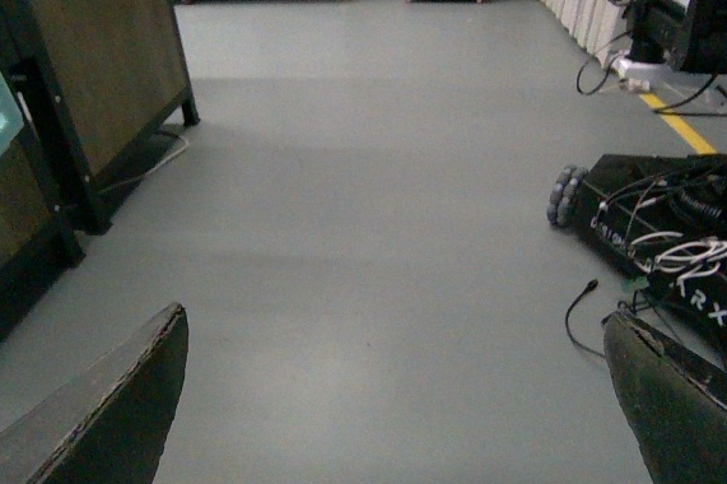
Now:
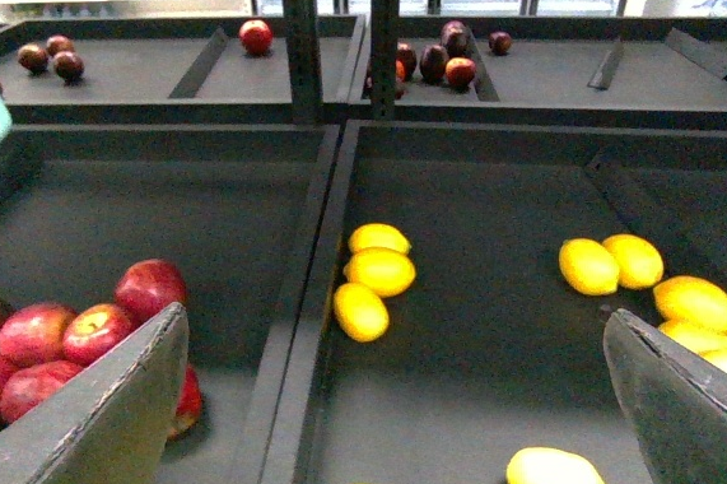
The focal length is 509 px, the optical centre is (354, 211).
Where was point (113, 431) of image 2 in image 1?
on the gripper
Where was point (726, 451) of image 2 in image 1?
on the gripper
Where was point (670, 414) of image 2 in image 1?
on the gripper
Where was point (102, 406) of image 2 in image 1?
on the gripper
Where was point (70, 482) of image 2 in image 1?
on the gripper
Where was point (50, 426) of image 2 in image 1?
on the gripper
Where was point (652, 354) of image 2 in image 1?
on the gripper
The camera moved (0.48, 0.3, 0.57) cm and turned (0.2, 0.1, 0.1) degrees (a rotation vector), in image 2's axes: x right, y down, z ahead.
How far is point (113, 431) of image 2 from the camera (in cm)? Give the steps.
Match in image 1: it moves with the camera, so can't triangulate
Estimated depth ≈ 7.3 cm
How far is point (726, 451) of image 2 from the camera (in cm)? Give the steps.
Match in image 1: it moves with the camera, so can't triangulate
Estimated depth ≈ 7.2 cm
